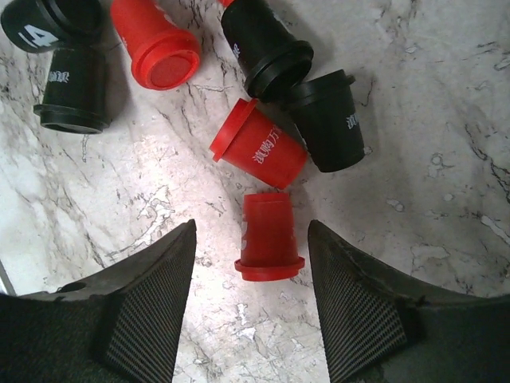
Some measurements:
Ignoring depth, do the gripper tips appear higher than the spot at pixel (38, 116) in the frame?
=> No
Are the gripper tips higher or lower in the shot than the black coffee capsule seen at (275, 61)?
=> Lower
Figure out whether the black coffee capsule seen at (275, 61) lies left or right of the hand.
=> Right
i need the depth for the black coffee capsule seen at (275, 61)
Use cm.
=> Approx. 13 centimetres
